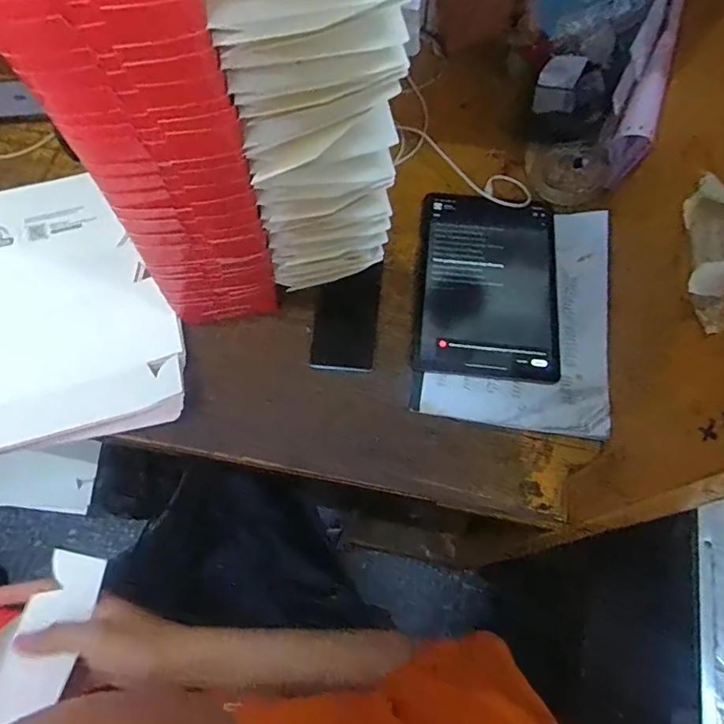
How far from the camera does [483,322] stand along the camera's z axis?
0.61m

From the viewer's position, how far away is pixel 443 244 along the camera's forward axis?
2.166 ft

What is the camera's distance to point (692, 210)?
46.5cm

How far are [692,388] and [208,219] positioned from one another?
396 mm

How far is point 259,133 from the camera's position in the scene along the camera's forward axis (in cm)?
38.9

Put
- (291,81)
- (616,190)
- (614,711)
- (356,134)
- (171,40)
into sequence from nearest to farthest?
(171,40) < (291,81) < (356,134) < (614,711) < (616,190)

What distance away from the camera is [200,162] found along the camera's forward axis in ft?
1.31

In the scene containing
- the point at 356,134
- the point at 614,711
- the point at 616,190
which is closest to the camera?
the point at 356,134

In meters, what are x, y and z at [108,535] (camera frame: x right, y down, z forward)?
(-0.568, 0.390, 1.188)

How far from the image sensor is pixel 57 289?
2.131ft

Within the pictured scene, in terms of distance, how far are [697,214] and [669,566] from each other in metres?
0.31

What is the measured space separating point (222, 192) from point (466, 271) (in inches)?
12.57

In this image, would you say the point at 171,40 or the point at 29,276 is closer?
the point at 171,40

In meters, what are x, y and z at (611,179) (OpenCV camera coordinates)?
(0.311, -0.227, 0.660)

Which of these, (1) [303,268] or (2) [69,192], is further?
(2) [69,192]

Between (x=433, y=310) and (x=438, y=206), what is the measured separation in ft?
0.49

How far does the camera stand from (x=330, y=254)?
1.833ft

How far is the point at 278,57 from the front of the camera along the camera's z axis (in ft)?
1.12

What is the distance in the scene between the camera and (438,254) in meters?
0.66

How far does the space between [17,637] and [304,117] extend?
1.512ft

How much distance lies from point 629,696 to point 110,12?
0.69 meters

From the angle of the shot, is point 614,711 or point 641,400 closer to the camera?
point 641,400

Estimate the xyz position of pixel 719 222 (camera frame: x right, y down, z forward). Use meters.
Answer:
(0.287, -0.112, 0.425)
